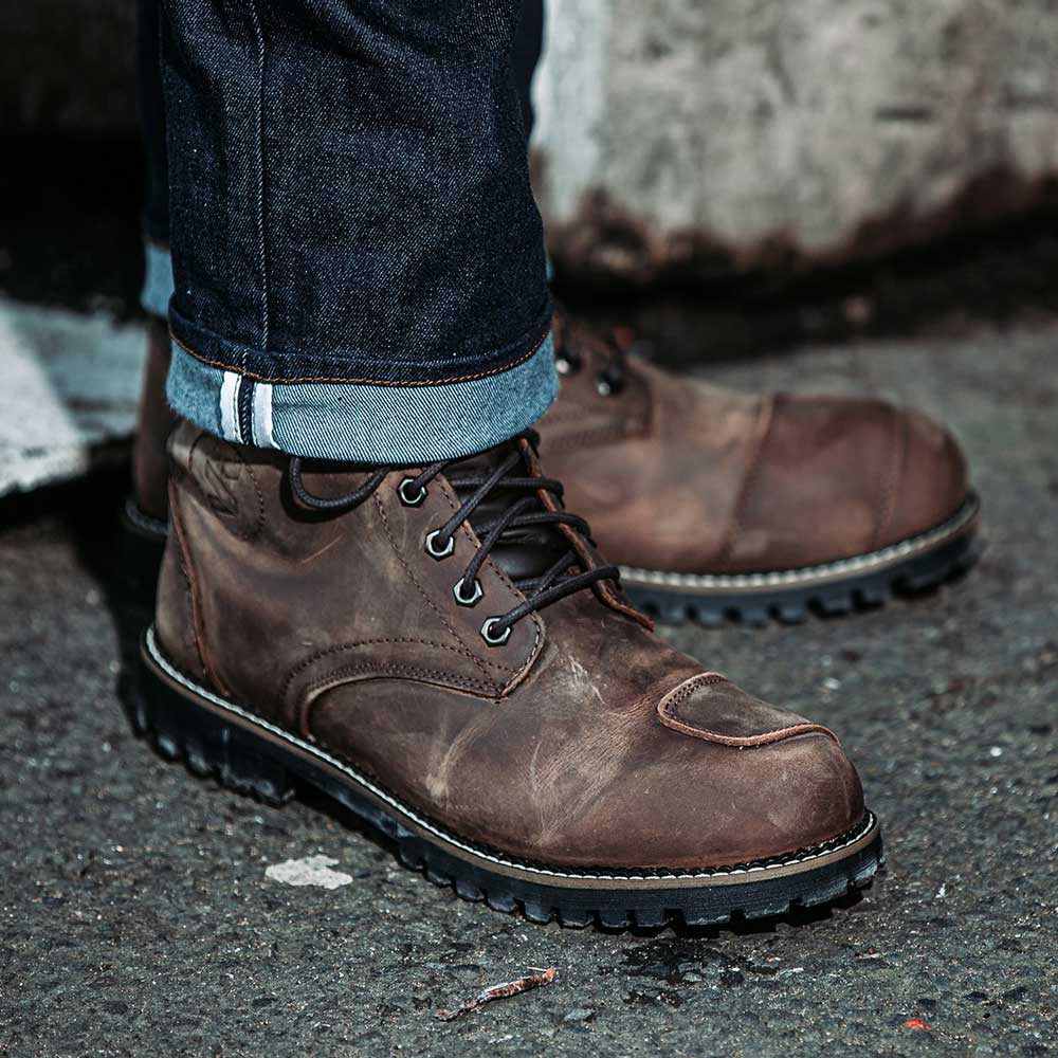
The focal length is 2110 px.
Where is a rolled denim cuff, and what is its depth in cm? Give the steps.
Location: (364, 411)
Opposite edges: (174, 407), (545, 411)
Size in the image = sqrt((545 - 174)^2 + (411 - 407)^2) = 371 px
Real size: about 11.4 cm
Distance = focal length * real size / size in the image = 2110 * 11.4 / 371 = 64.8 cm
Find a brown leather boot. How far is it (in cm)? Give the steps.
Location: (708, 488)
Opposite edges: (137, 443), (974, 513)
Size in the image = sqrt((974 - 137)^2 + (513 - 443)^2) = 840 px
Real size: about 32.7 cm
Distance = focal length * real size / size in the image = 2110 * 32.7 / 840 = 82.1 cm
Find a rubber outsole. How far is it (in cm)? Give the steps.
Location: (711, 590)
Opposite edges: (121, 565), (971, 565)
Size in the image = 971 - 121 = 850 px
Real size: about 33.1 cm
Distance = focal length * real size / size in the image = 2110 * 33.1 / 850 = 82.2 cm
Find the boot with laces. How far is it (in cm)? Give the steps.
Location: (479, 693)
Opposite edges: (167, 545), (865, 878)
Size in the image = sqrt((865 - 167)^2 + (878 - 545)^2) = 773 px
Real size: about 24.1 cm
Distance = focal length * real size / size in the image = 2110 * 24.1 / 773 = 65.8 cm
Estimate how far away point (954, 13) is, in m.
1.074
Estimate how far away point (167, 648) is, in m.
0.715
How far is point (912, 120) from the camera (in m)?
1.096
